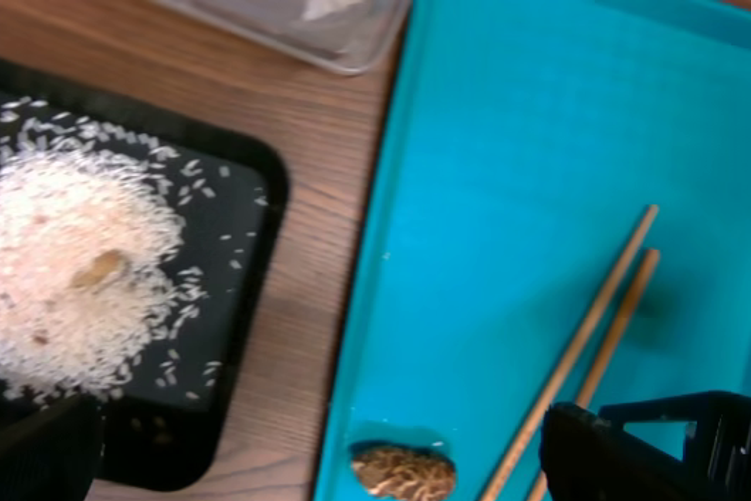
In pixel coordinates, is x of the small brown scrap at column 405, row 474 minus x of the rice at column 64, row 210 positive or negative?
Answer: positive
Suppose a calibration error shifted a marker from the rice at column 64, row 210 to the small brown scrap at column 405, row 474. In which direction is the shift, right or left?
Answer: right
